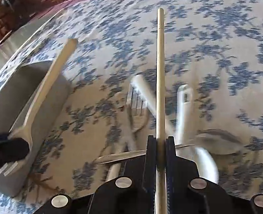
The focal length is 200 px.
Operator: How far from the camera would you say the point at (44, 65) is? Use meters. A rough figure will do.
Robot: Depth: 0.32 m.
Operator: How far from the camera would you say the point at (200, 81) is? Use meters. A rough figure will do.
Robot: Depth: 0.23 m.
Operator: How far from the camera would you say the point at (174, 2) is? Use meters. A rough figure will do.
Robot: Depth: 0.41 m.
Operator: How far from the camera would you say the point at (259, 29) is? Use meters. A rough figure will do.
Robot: Depth: 0.25 m.
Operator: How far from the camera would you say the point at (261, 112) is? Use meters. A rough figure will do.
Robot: Depth: 0.17 m.
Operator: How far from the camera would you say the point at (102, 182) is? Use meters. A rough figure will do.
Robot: Depth: 0.19 m.
